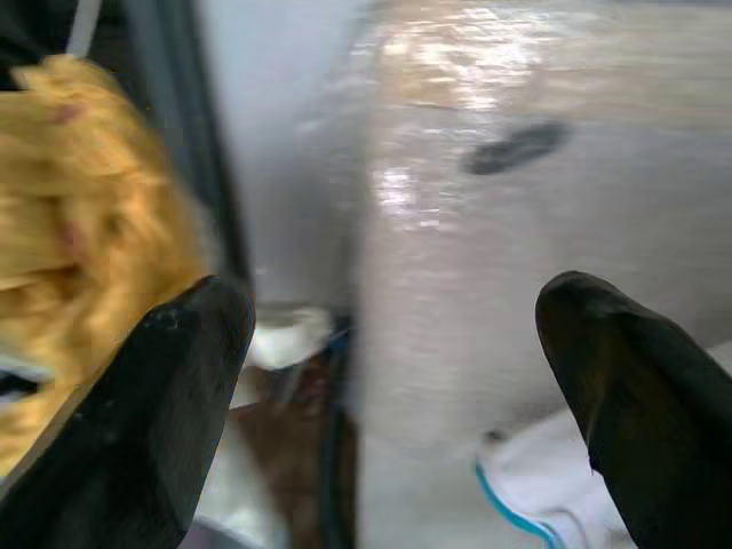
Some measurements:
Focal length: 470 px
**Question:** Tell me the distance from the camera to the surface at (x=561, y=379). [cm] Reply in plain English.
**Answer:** From the lens, the surface at (x=561, y=379) is about 9.2 cm away.

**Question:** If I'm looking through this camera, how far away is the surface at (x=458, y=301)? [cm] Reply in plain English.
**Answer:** The surface at (x=458, y=301) has a depth from the camera of 34.3 cm.

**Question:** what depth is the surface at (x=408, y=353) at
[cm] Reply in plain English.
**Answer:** The distance between the lens and the surface at (x=408, y=353) is 40.0 cm.

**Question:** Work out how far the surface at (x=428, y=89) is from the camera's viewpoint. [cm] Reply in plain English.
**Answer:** Seen from the camera, the surface at (x=428, y=89) lies at a depth of 28.0 cm.

